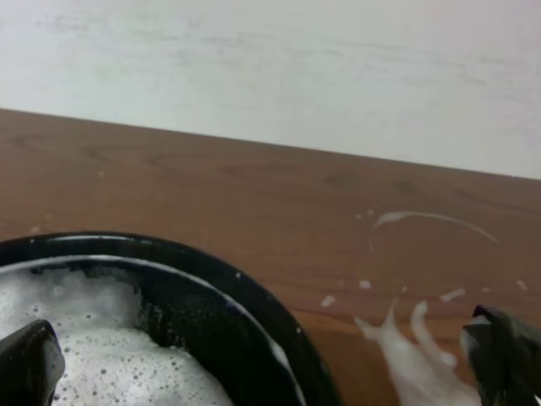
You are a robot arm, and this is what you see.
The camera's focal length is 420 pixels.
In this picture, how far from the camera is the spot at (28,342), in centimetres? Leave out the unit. 8.3
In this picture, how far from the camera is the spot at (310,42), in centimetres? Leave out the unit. 55.3
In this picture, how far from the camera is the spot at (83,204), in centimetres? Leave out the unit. 44.6
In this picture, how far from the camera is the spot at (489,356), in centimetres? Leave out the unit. 9.0
